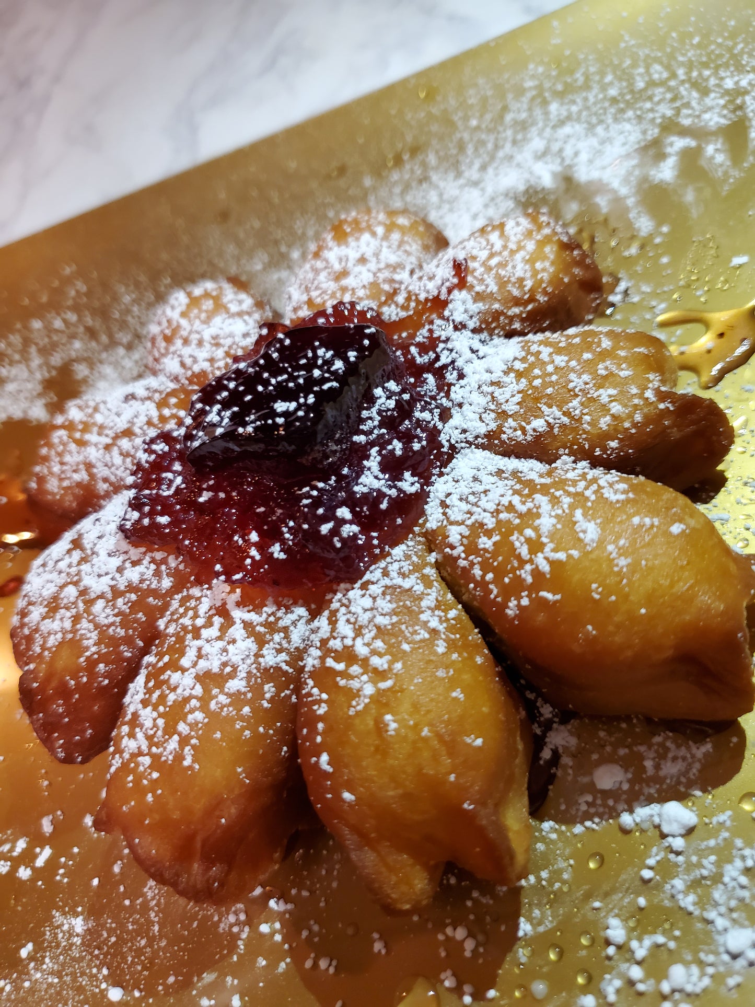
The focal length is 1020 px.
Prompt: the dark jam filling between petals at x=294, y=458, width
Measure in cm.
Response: 5.6 centimeters

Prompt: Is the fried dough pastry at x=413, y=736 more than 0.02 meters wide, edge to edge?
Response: yes

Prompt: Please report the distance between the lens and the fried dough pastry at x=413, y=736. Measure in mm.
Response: 161 millimeters

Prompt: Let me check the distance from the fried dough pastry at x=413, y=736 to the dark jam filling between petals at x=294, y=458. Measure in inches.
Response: 2.0 inches

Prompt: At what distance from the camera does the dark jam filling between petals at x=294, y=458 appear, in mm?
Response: 174 millimeters

